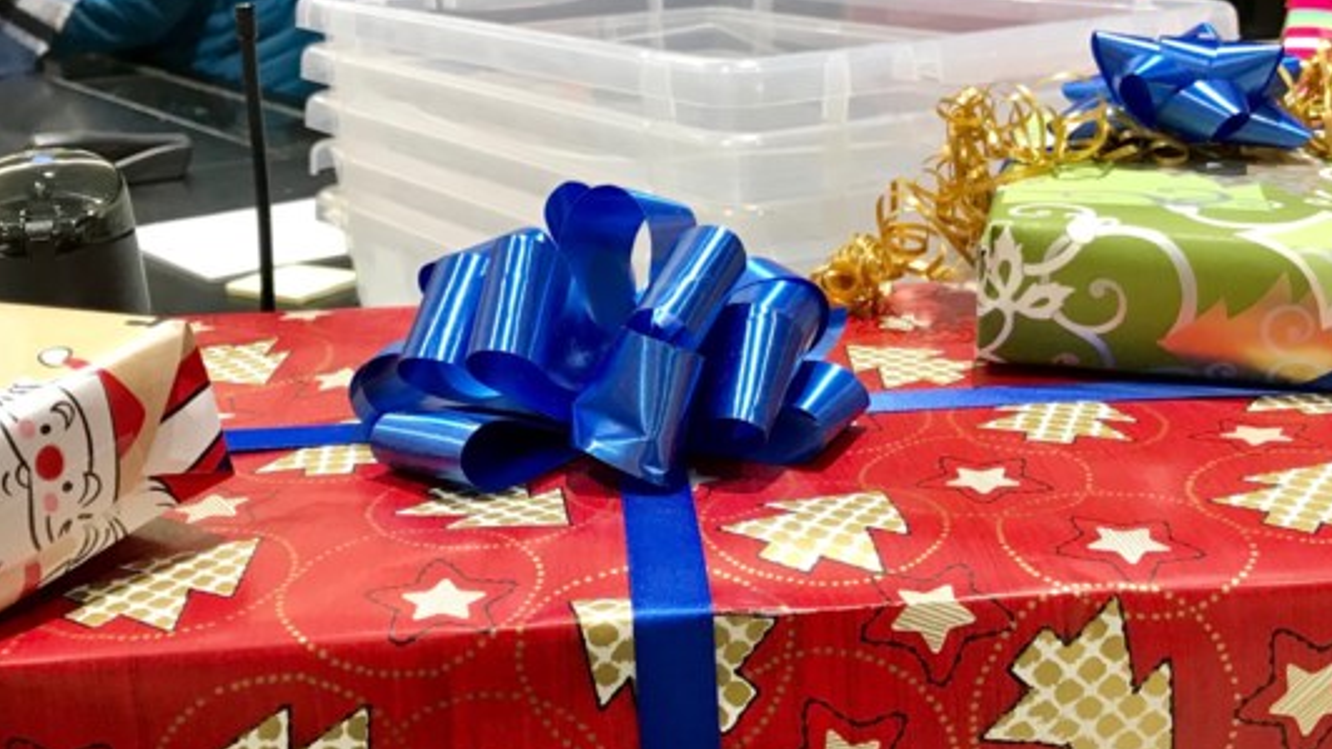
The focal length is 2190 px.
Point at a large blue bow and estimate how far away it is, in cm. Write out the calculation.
Location: (604, 354)
Edge pixels: (359, 369), (819, 334)
Apparent size = sqrt((819 - 359)^2 + (369 - 334)^2) = 461 px
Real size ≈ 14.5 cm
Depth = focal length * real size / apparent size = 2190 * 14.5 / 461 = 68.9 cm
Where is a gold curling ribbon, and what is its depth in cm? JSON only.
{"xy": [1107, 136], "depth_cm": 87.4}
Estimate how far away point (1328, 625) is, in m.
0.614
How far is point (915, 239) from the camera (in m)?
0.905
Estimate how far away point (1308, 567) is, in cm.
61.8
